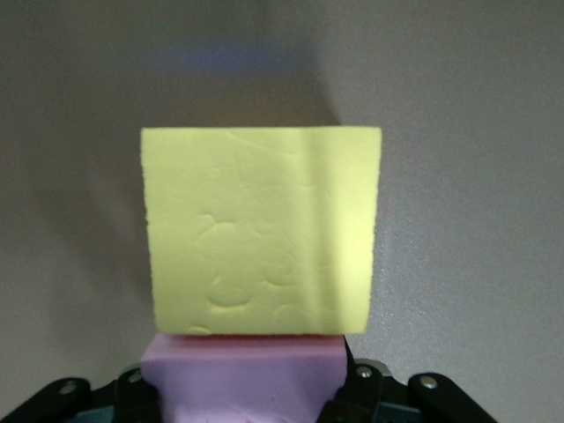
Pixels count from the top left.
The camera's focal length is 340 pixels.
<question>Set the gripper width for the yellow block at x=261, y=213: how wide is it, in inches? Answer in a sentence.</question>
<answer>For the yellow block at x=261, y=213, the width is 2.4in.</answer>
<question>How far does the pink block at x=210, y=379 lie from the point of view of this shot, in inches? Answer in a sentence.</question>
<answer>The estimated depth of the pink block at x=210, y=379 from the camera is 3.9in.</answer>
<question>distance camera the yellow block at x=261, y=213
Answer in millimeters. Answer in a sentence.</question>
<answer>In camera coordinates, the yellow block at x=261, y=213 has a depth of 91mm.</answer>
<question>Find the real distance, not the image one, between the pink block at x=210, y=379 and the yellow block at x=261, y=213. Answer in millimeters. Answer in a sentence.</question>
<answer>The straight-line distance between the pink block at x=210, y=379 and the yellow block at x=261, y=213 is 52mm.</answer>
